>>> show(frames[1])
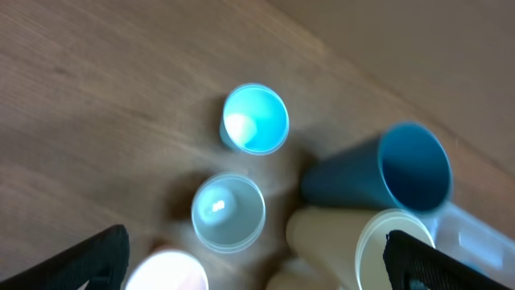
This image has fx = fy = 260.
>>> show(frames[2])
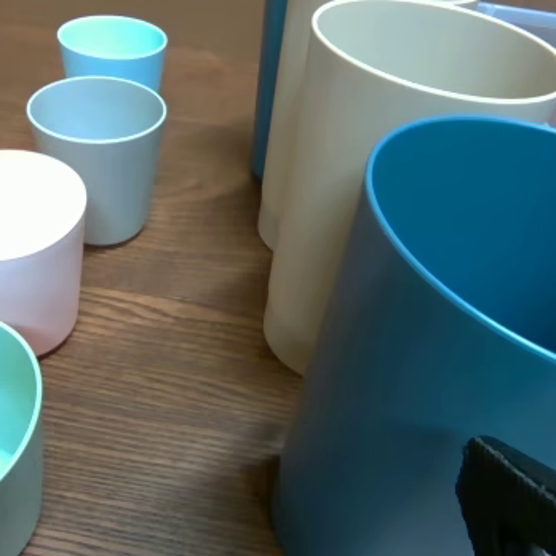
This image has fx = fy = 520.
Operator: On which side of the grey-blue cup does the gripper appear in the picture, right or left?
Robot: Right
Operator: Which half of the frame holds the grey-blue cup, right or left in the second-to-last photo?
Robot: Right
